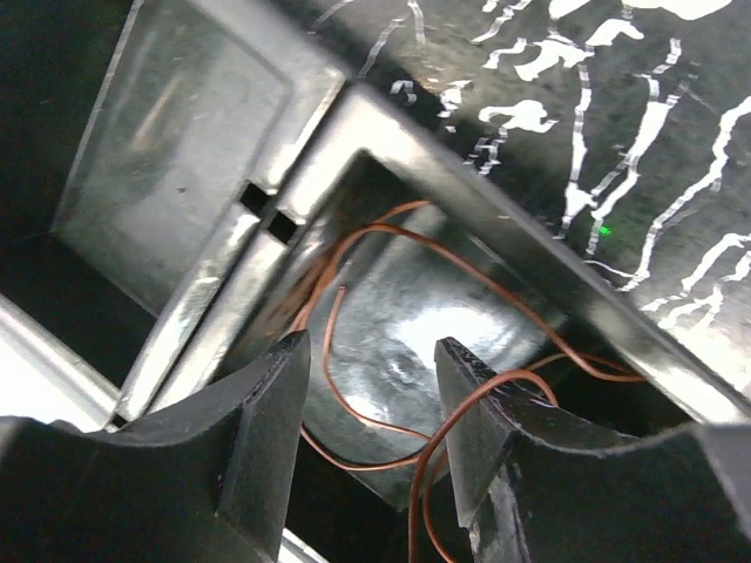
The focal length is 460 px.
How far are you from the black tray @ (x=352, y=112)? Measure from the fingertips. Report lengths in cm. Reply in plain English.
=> 8.0 centimeters away.
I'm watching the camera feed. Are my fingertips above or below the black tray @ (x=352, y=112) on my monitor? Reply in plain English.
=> The fingertips appear below the black tray @ (x=352, y=112) in the image.
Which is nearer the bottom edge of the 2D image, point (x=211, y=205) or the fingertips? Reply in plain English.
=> The fingertips are nearer the bottom of the 2D image than point (x=211, y=205).
